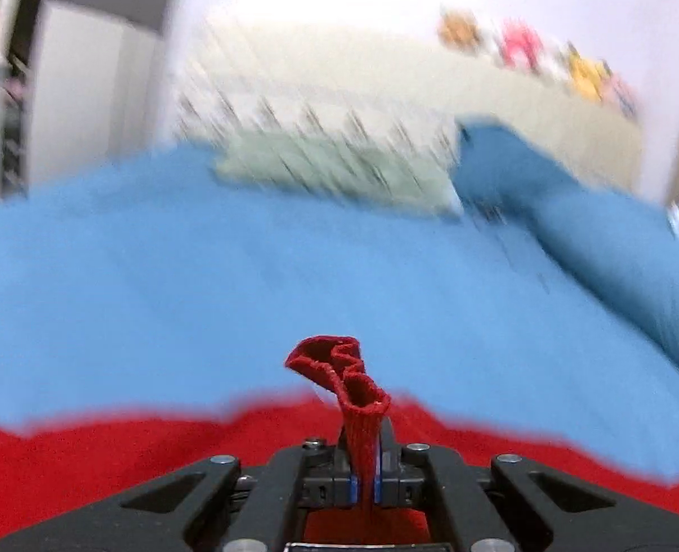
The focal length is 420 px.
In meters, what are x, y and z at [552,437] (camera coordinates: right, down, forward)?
(0.180, 0.134, 0.300)

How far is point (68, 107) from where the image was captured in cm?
93.8

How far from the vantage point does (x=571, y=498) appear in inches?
2.75

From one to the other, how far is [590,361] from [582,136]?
3.889 ft

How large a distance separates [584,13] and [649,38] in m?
0.331

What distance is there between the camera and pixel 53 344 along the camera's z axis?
0.292m

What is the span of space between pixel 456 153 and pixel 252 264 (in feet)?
3.365

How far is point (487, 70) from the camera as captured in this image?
4.149ft

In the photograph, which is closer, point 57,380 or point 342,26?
point 57,380

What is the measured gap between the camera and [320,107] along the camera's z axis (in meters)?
1.334

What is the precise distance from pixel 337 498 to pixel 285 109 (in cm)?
140.6

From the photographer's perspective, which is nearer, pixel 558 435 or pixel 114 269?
pixel 558 435

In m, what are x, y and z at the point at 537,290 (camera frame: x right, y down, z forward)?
(0.342, 0.018, 0.665)

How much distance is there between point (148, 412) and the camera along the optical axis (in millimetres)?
254

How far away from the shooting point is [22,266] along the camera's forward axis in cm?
39.4

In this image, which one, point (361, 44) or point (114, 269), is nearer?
point (114, 269)

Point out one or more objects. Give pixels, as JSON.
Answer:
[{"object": "red garment", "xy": [356, 393]}]

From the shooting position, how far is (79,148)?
1.057 metres
